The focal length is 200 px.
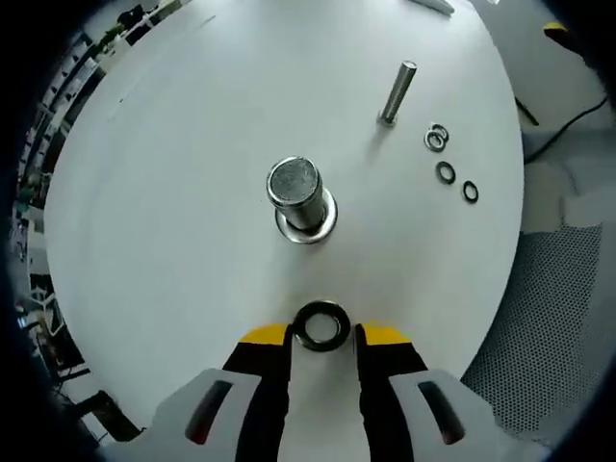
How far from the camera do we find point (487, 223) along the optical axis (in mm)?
129

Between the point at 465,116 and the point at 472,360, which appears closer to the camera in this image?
the point at 472,360

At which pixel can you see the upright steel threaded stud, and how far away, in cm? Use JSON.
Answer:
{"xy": [299, 197], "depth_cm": 6.5}

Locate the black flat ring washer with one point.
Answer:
(321,325)

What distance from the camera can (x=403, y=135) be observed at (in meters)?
0.137

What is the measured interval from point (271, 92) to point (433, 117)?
0.472 feet

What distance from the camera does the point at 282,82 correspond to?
0.144m

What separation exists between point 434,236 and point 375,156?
0.231 feet

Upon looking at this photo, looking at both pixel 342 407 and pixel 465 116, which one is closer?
pixel 342 407

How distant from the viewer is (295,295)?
12.6 centimetres

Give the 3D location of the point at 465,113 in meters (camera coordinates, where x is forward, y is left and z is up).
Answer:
(0.141, -0.147, 0.124)

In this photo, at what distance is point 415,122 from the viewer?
0.138 meters

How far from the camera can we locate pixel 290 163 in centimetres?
6.5

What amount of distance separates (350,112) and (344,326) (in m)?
0.157

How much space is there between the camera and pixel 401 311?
0.406 ft

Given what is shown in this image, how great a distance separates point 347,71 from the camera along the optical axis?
145mm

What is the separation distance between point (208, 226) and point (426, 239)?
0.155 m

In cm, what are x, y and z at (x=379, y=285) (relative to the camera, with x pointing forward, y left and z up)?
(12.6, -3.8, -3.2)
